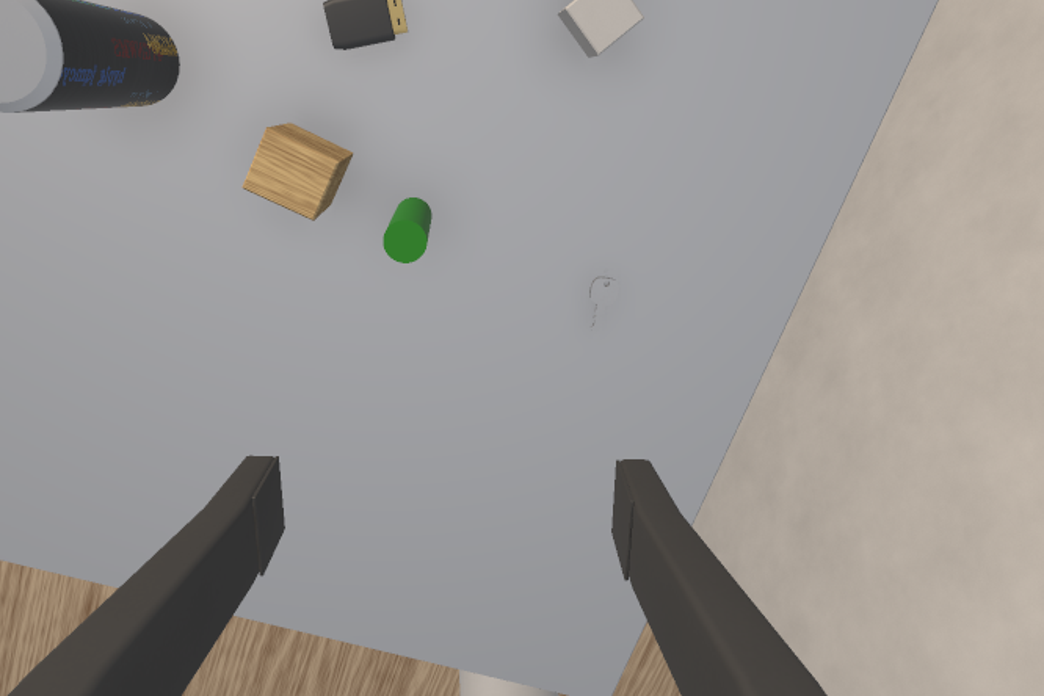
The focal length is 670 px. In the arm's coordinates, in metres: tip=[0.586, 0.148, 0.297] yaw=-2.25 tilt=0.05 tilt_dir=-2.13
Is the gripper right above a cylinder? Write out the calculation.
Cylinder: at (408, 231)
Spot straight below the gripper: (451, 245)
Gap right in the picture ~ -0.022 m
Gap up in the picture ~ 0.026 m
Picture right, in the arm's axes = (cos(yaw), sin(yaw)) = (cos(-2.25), sin(-2.25)) = (-0.628, -0.778)
Picture up, in the arm's axes = (-sin(yaw), cos(yaw)) = (0.778, -0.628)
Move = gap right * picture right + gap up * picture up = -0.022 * (-0.628, -0.778) + 0.026 * (0.778, -0.628) = (0.034, 0.001) m
New position = tip + move = (0.586, 0.148) + (0.034, 0.001) = (0.620, 0.149) m
Length of the move = sqrt(0.034**2 + 0.001**2) = 0.034 m
Lined up (within 0.02 m)? 0.034 >= 0.02, so no
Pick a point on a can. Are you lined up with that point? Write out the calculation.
Can: at (47, 50)
Spot straight below the gripper: (451, 245)
Gap right in the picture ~ -0.166 m
Gap up in the picture ~ 0.113 m
Picture right, in the arm's axes = (cos(yaw), sin(yaw)) = (cos(-2.25), sin(-2.25)) = (-0.628, -0.778)
Picture up, in the arm's axes = (-sin(yaw), cos(yaw)) = (0.778, -0.628)
Move = gap right * picture right + gap up * picture up = -0.166 * (-0.628, -0.778) + 0.113 * (0.778, -0.628) = (0.192, 0.058) m
New position = tip + move = (0.586, 0.148) + (0.192, 0.058) = (0.778, 0.206) m
Length of the move = sqrt(0.192**2 + 0.058**2) = 0.201 m
Lined up (within 0.02 m)? 0.201 >= 0.02, so no
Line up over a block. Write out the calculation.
Block: at (297, 170)
Spot straight below the gripper: (451, 245)
Gap right in the picture ~ -0.084 m
Gap up in the picture ~ 0.056 m
Picture right, in the arm's axes = (cos(yaw), sin(yaw)) = (cos(-2.25), sin(-2.25)) = (-0.628, -0.778)
Picture up, in the arm's axes = (-sin(yaw), cos(yaw)) = (0.778, -0.628)
Move = gap right * picture right + gap up * picture up = -0.084 * (-0.628, -0.778) + 0.056 * (0.778, -0.628) = (0.096, 0.030) m
New position = tip + move = (0.586, 0.148) + (0.096, 0.030) = (0.682, 0.178) m
Length of the move = sqrt(0.096**2 + 0.030**2) = 0.101 m
Lined up before the move (within 0.02 m)? 0.101 >= 0.02, so no
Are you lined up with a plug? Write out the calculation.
Plug: at (364, 18)
Spot straight below the gripper: (451, 245)
Gap right in the picture ~ -0.049 m
Gap up in the picture ~ 0.139 m
Picture right, in the arm's axes = (cos(yaw), sin(yaw)) = (cos(-2.25), sin(-2.25)) = (-0.628, -0.778)
Picture up, in the arm's axes = (-sin(yaw), cos(yaw)) = (0.778, -0.628)
Move = gap right * picture right + gap up * picture up = -0.049 * (-0.628, -0.778) + 0.139 * (0.778, -0.628) = (0.139, -0.049) m
New position = tip + move = (0.586, 0.148) + (0.139, -0.049) = (0.725, 0.099) m
Length of the move = sqrt(0.139**2 + (-0.049)**2) = 0.147 m
Lined up (within 0.02 m)? 0.147 >= 0.02, so no
